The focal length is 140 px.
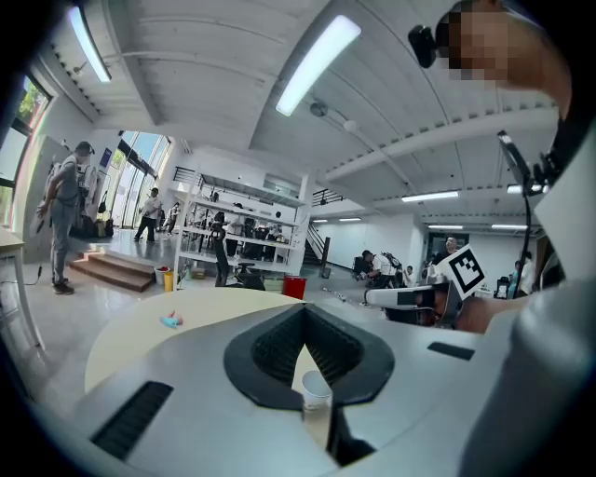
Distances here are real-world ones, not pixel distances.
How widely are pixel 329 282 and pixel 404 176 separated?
10.045 ft

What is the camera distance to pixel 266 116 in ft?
5.708

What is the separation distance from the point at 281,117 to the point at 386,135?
1.581 metres

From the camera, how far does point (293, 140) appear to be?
88.20 inches

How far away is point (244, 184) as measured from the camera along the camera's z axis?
6.636ft

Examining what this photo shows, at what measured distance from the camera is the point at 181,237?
1569 mm

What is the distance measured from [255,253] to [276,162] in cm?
196.1

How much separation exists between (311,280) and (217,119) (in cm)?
391.7

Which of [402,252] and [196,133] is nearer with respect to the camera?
[196,133]

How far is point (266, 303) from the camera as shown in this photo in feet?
2.453

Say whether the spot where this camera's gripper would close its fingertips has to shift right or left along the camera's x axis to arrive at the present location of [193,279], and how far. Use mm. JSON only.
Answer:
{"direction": "left", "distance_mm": 1744}

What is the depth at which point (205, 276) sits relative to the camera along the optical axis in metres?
2.091

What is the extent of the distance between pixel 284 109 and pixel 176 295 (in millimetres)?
1883

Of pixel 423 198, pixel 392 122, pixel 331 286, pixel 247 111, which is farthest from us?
pixel 331 286

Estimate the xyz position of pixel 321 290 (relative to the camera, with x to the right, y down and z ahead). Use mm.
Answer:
(544, 1420, 3550)

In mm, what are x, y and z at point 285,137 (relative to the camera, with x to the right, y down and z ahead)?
(-280, -1771, 2194)

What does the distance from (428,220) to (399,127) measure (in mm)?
3987

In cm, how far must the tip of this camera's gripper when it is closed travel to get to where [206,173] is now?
234.0

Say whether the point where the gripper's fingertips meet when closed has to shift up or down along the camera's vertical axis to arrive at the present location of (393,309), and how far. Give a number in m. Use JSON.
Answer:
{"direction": "down", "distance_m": 0.057}

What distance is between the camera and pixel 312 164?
2.954 metres

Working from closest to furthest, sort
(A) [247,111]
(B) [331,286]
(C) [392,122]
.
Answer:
(C) [392,122]
(A) [247,111]
(B) [331,286]

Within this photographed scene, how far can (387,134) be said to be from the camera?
1593 millimetres

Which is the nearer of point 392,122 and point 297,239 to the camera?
point 392,122

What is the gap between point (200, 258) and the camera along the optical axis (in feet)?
5.642

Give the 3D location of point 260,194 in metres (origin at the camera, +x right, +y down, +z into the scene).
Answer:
(-0.727, -0.755, 2.391)

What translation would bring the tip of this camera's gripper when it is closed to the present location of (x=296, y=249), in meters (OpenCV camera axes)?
(-0.091, 0.180, 2.449)
